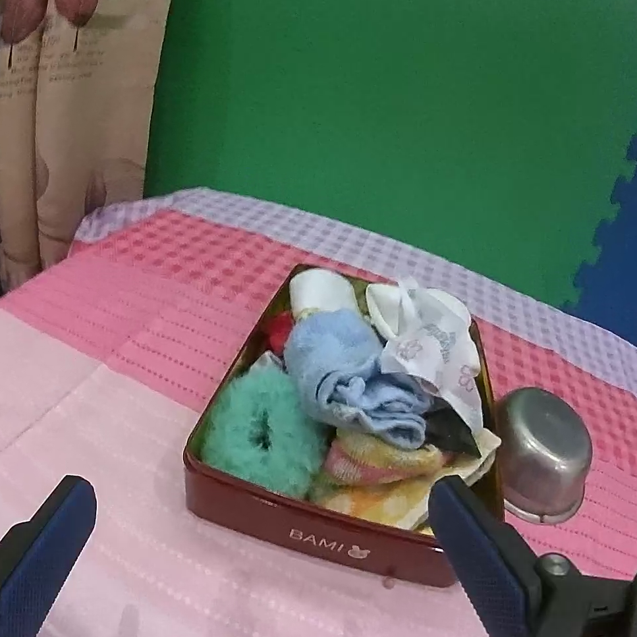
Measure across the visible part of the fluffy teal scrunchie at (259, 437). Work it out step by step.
Real size ≈ 6.8 cm
Opposite edges: (214, 404), (326, 449)
Size in the image = sqrt((326 - 214)^2 + (449 - 404)^2) = 121 px
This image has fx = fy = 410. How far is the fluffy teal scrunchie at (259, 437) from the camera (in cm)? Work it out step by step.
Depth = focal length * real size / size in the image = 410 * 6.8 / 121 = 23.0 cm
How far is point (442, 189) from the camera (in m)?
0.492
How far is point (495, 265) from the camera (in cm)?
51.1
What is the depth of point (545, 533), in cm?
21.9
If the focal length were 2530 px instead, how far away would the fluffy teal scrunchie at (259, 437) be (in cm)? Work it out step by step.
Depth = focal length * real size / size in the image = 2530 * 6.8 / 121 = 142.2 cm
